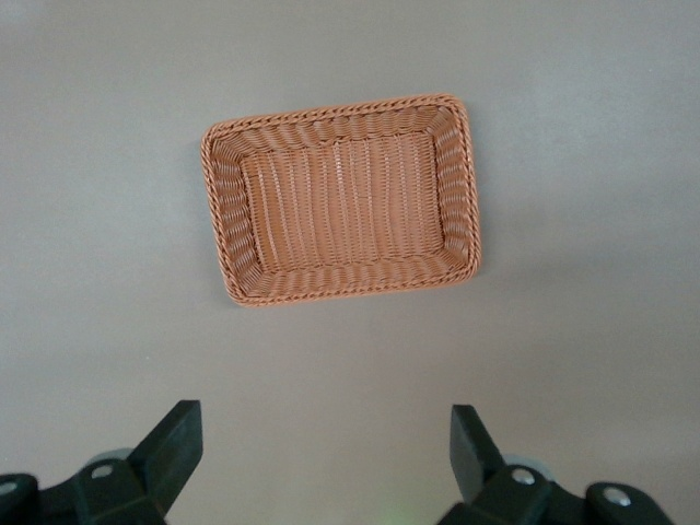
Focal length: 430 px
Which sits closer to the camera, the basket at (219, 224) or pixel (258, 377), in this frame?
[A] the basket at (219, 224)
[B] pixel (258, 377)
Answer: [A] the basket at (219, 224)
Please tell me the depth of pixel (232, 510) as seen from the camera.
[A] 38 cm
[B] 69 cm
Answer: [B] 69 cm
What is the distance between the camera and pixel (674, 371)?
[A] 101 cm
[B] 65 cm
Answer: [B] 65 cm
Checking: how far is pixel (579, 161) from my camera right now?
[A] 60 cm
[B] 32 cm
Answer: [A] 60 cm
